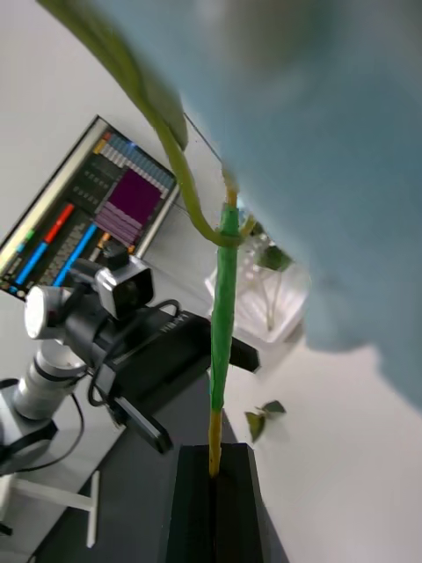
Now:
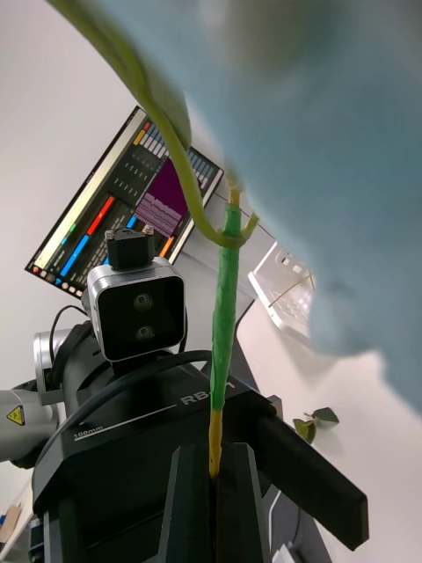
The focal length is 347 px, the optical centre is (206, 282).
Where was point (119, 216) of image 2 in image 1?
[78, 224]
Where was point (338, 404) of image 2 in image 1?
[286, 396]
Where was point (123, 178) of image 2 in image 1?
[83, 186]
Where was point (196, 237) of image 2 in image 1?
[156, 246]
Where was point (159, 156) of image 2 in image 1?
[120, 165]
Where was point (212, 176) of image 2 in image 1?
[172, 187]
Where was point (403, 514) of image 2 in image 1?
[337, 486]
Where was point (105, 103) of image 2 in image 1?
[64, 111]
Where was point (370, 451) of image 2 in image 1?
[312, 436]
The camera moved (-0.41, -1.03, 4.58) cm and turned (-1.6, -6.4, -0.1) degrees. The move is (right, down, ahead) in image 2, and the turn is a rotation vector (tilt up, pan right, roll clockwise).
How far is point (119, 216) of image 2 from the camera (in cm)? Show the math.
Match in image 1: (78, 224)
Lens distortion: small
Corrected for the turn = (78, 224) rotated by (1.6, 6.4, 0.1) degrees = (120, 216)
Parallax in x = 120 − 119 = 1 px, too small to triangulate
Depth by eye ≈ 188.5 cm
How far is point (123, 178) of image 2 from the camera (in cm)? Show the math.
Match in image 1: (83, 186)
Lens distortion: small
Corrected for the turn = (83, 186) rotated by (1.6, 6.4, 0.1) degrees = (125, 179)
Parallax in x = 125 − 123 = 2 px, too small to triangulate
Depth by eye ≈ 187.9 cm
